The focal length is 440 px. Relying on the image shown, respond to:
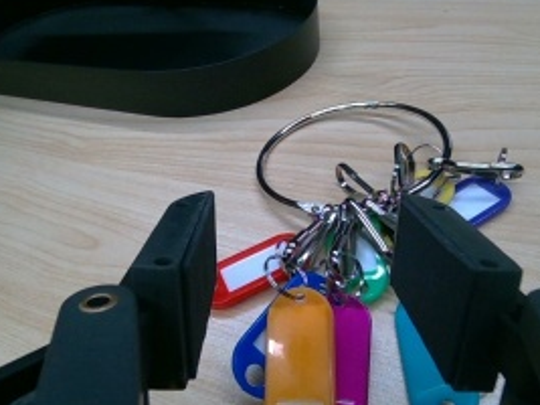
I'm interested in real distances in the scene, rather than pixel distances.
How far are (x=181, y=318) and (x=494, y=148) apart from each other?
186mm

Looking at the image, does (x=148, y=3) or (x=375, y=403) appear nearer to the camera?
(x=375, y=403)

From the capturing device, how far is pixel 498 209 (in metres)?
0.17

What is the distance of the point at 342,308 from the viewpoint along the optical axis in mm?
146

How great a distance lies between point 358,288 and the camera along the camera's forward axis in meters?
0.15

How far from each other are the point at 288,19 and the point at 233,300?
23.9cm

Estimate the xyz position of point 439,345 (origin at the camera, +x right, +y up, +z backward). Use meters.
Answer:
(0.032, -0.027, -0.083)

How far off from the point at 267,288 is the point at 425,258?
0.287 feet

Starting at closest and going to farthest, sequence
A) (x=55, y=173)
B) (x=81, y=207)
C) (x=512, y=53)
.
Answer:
(x=81, y=207) → (x=55, y=173) → (x=512, y=53)

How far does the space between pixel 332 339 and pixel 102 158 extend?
167mm

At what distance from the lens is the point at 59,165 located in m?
0.24

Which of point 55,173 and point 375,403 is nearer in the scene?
point 375,403

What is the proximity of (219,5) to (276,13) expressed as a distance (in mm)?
56

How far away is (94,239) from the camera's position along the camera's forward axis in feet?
0.65

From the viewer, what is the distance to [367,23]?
1.035ft

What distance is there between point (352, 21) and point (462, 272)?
0.28 meters

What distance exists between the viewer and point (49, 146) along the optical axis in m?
0.26

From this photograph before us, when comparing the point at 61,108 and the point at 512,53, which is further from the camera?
the point at 61,108

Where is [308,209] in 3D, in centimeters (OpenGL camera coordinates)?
(1.6, -0.3, -17.8)

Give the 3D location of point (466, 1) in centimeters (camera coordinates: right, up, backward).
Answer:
(14.3, 14.6, -32.1)

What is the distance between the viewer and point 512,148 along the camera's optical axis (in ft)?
0.67

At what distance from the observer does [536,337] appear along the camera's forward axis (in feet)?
0.21

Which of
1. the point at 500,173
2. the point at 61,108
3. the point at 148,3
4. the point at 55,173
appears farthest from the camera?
the point at 148,3
